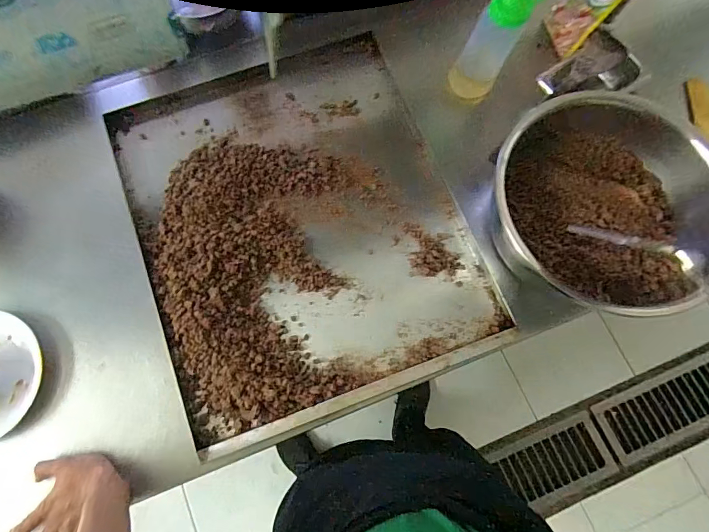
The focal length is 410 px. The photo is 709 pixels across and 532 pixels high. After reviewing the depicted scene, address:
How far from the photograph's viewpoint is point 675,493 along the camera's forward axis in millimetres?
1504

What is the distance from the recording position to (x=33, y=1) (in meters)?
0.32

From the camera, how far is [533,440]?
1490 millimetres

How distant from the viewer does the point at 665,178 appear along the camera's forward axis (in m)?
0.70

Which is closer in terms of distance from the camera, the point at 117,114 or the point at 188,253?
the point at 188,253

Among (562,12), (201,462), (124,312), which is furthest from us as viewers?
(562,12)

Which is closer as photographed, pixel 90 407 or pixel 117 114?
pixel 90 407

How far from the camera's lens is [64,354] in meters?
0.60

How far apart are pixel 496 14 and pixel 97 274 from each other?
0.75 metres

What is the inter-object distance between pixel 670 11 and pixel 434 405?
1.24 m

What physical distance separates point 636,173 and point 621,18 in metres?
0.66

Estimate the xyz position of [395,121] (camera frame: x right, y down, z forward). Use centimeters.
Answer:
(7.3, -26.9, 76.8)

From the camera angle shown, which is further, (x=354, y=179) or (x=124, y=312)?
(x=354, y=179)

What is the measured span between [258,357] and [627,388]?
1519 mm

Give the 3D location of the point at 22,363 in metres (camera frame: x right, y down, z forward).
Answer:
(-0.512, 0.150, 0.575)

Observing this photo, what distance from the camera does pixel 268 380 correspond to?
586mm

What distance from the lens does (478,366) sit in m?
1.48

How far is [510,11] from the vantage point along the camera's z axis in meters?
0.64

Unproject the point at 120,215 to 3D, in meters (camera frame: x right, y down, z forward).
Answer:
(-0.399, -0.086, 0.652)

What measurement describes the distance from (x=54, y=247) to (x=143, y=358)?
0.827 feet

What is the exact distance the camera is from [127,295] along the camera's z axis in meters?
0.62

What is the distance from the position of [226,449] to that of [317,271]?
300 millimetres

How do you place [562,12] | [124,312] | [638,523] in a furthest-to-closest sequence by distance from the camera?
[638,523], [562,12], [124,312]
